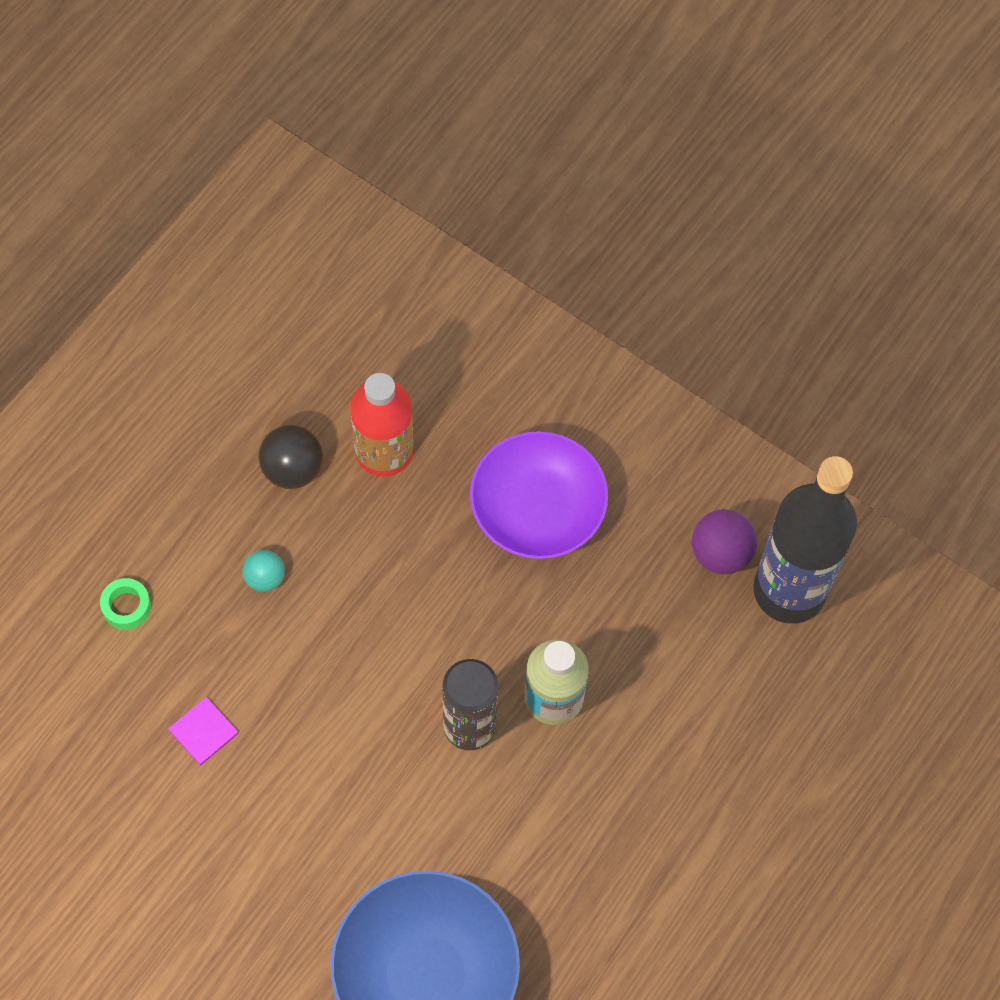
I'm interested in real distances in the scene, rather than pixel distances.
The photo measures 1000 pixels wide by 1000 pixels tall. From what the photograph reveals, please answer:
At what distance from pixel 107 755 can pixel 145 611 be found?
0.492 feet

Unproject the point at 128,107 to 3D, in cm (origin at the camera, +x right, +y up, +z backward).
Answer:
(-55.6, 58.8, -334.6)

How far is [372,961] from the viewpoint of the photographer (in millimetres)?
2136

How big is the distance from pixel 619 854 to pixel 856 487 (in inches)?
42.28

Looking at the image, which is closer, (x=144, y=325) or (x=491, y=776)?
(x=491, y=776)

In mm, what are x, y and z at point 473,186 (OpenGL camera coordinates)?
(-39, 463, -3304)

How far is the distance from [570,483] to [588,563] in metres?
0.089

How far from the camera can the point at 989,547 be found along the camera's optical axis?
10.152 ft

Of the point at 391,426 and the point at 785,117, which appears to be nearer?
the point at 391,426

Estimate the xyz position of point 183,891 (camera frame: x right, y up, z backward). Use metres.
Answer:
(-0.307, -0.380, -2.168)

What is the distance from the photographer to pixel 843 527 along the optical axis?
6.894 feet

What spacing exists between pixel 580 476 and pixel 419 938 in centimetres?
50.9

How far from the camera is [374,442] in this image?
2.265m

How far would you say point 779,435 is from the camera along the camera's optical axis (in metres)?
3.155

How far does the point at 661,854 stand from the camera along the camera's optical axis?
2.191 meters

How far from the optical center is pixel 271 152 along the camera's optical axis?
249.5 centimetres

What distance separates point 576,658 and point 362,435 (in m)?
0.323

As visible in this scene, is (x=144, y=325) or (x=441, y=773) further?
(x=144, y=325)

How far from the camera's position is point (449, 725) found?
2178 millimetres

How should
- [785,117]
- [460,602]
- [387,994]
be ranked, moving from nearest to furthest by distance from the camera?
[387,994], [460,602], [785,117]

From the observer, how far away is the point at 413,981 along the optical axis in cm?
213.4

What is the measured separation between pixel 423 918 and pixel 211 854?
0.218 metres

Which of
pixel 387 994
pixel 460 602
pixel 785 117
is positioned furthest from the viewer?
pixel 785 117
